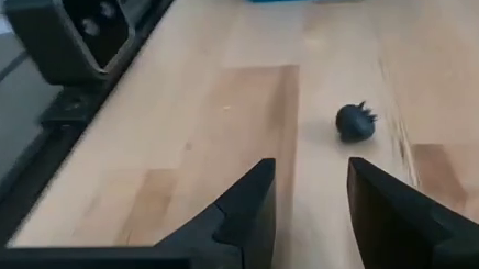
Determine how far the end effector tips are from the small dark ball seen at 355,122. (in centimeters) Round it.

3

